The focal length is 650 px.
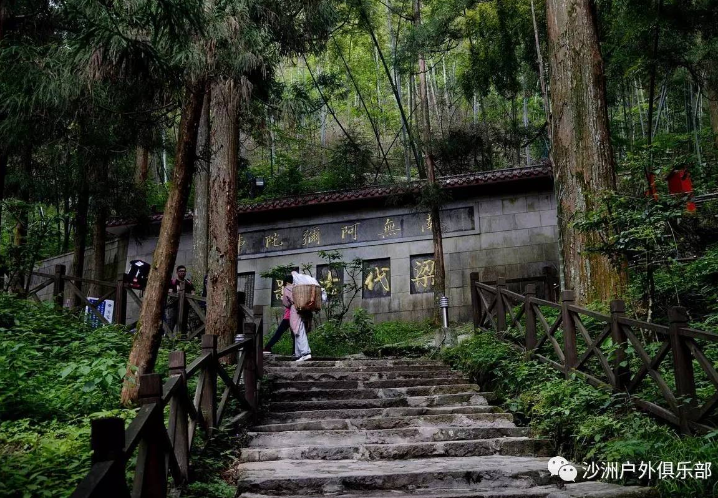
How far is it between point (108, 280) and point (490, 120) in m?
12.8

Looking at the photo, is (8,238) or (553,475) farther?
(8,238)

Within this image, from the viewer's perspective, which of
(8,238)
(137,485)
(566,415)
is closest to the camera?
(137,485)

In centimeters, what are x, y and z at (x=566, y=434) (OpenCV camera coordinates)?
(181, 162, 564)

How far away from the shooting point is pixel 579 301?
711 centimetres

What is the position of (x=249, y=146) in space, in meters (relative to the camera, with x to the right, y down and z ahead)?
(-5.28, -4.94, 31.08)

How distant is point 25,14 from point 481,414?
29.7ft

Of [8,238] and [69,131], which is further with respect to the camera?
[8,238]

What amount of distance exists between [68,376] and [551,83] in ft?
21.1

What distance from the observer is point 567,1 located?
802 cm

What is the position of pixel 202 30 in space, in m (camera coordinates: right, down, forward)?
(-1.10, -1.53, 4.54)

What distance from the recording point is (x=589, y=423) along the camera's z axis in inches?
209

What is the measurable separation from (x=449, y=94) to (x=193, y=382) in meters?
21.4

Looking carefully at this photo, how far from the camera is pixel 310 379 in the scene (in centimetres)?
850

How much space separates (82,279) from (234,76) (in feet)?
18.5

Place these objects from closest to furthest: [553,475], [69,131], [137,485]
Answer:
[137,485] < [553,475] < [69,131]

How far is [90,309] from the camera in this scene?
10833 millimetres

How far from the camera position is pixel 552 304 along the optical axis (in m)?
7.14

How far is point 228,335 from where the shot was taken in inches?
336

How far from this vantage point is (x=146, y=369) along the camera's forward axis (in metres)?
6.02

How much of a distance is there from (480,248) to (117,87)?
9260 millimetres

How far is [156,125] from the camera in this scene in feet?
28.1

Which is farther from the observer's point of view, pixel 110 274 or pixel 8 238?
pixel 8 238
